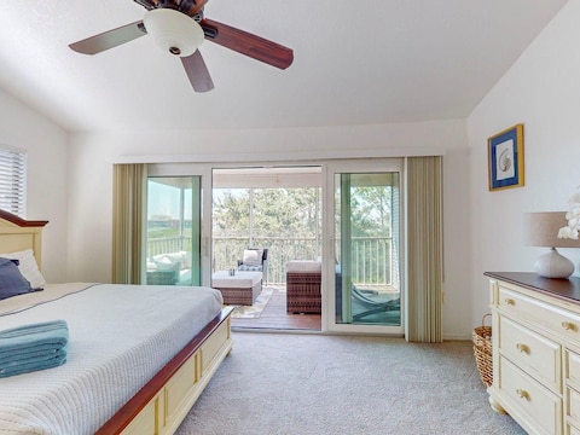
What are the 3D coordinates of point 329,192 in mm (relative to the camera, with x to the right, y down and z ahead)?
(431, -273, 3502)

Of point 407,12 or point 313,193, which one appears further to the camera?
point 313,193

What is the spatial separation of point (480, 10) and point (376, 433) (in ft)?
8.90

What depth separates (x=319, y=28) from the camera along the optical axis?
7.29 ft

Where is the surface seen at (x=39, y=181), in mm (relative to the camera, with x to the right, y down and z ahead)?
(-2672, -381, 3377)

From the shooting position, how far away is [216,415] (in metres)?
2.05

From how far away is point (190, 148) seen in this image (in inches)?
143

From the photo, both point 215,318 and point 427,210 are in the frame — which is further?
point 427,210

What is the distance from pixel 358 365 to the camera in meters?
2.75

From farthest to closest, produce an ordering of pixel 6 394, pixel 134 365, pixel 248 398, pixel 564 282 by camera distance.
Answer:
pixel 248 398, pixel 564 282, pixel 134 365, pixel 6 394

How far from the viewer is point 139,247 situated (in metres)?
3.62

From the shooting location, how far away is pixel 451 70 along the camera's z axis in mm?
2601

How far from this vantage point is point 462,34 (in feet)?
7.35

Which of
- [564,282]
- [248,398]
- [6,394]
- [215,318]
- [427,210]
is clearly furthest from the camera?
[427,210]

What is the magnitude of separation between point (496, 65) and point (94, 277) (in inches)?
178

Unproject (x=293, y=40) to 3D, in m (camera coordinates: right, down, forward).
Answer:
(0.02, -1.29, 2.33)

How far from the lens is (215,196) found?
702 centimetres

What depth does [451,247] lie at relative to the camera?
10.9 ft

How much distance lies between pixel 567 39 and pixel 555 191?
3.15 ft

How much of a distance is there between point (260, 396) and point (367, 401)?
2.48ft

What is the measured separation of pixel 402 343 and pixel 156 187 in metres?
3.21

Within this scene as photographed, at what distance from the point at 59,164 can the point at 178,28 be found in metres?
3.14
